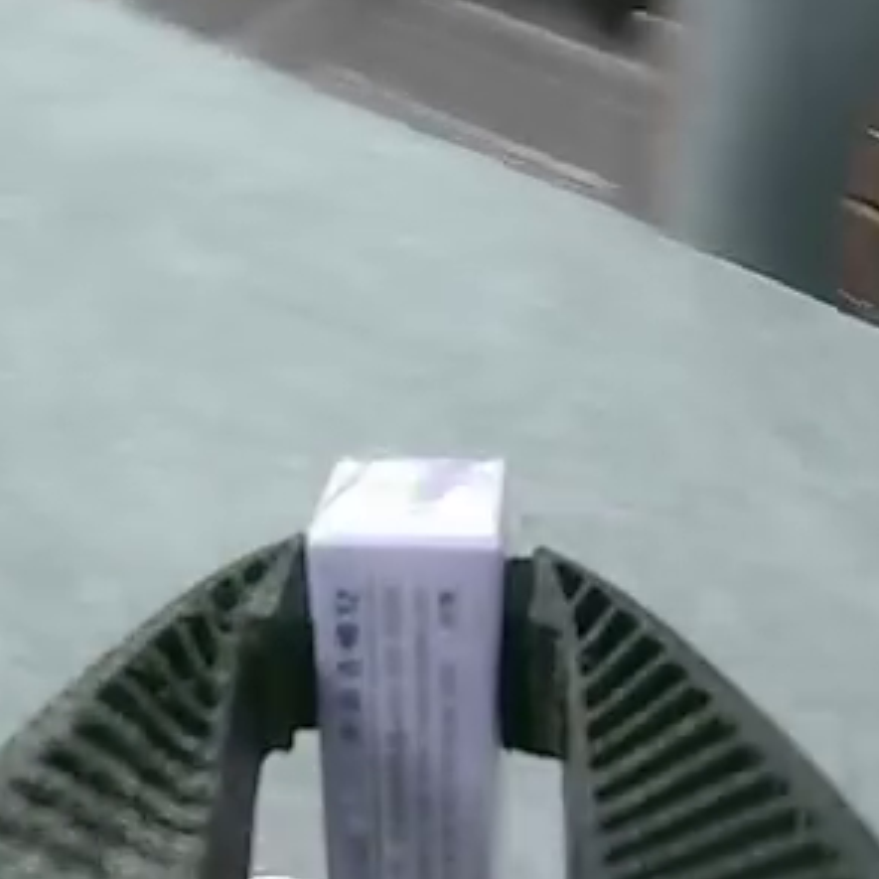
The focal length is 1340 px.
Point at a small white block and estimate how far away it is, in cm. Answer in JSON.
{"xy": [409, 710], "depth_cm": 12.7}
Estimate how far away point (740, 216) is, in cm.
84.9
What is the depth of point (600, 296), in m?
0.525
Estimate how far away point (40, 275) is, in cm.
55.5
